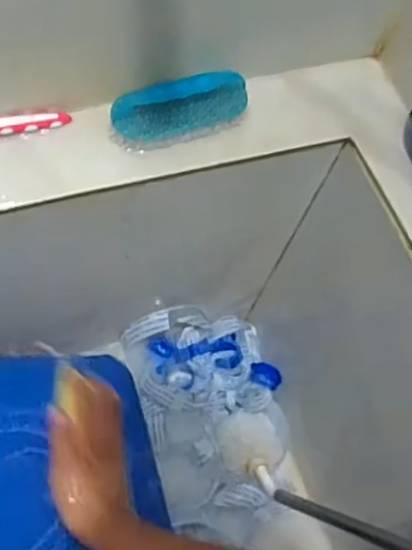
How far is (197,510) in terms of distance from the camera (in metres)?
0.795

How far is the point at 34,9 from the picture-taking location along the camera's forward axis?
43.3 centimetres

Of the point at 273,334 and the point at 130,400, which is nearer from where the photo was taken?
the point at 130,400

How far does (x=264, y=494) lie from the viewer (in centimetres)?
80.4

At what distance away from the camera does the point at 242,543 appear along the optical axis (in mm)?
792

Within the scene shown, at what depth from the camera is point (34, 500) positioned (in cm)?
50.9

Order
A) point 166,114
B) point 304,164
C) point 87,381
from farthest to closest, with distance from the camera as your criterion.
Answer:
point 304,164
point 87,381
point 166,114

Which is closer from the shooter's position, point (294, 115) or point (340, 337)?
point (294, 115)

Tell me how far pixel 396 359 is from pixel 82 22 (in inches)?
23.28

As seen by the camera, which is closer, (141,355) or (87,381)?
(87,381)

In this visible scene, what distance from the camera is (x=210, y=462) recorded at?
32.28 inches

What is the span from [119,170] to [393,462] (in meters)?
0.561

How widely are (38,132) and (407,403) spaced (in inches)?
22.82

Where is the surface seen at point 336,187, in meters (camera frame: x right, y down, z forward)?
(0.176, -0.121, 0.864)

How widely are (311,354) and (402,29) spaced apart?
1.563ft

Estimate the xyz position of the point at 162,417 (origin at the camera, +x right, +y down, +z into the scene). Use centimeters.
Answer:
(-5.7, 18.2, 81.7)

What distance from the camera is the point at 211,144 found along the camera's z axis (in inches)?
21.66

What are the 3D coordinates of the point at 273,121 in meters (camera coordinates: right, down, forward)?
(0.061, -0.140, 0.569)

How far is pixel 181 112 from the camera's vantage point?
53.0 centimetres

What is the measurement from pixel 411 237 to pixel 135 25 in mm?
288

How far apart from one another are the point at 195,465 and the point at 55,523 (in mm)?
321

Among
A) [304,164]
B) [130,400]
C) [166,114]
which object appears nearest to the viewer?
[166,114]

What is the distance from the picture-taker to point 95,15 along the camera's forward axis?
0.458 metres
